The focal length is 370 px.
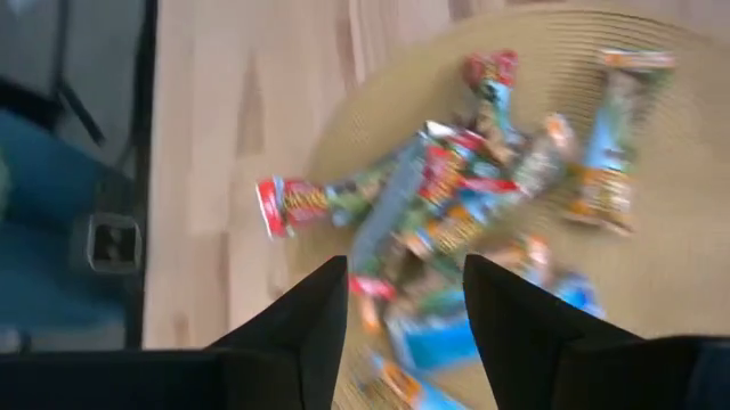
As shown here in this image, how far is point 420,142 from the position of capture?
0.22m

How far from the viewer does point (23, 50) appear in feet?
6.59

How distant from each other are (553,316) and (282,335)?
0.159 feet

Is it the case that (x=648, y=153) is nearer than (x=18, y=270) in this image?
Yes

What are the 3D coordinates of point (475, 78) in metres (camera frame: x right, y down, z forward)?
(0.080, -0.097, 0.277)

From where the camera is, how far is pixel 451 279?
253mm

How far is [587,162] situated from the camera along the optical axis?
0.24 metres

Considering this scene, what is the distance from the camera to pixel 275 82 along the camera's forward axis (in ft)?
1.17

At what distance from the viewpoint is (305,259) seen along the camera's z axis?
12.10 inches

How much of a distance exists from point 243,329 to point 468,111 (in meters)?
0.27

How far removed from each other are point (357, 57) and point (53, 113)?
2.18 metres

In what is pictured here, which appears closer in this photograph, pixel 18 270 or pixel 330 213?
pixel 330 213

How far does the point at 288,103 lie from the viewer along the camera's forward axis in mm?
347

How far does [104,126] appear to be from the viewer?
5.558ft

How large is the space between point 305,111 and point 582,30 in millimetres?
233

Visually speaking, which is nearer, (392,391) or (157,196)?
(392,391)

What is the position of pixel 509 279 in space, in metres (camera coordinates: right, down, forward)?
(0.033, 0.017, 0.086)

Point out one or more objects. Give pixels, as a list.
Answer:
- bars [456, 205]
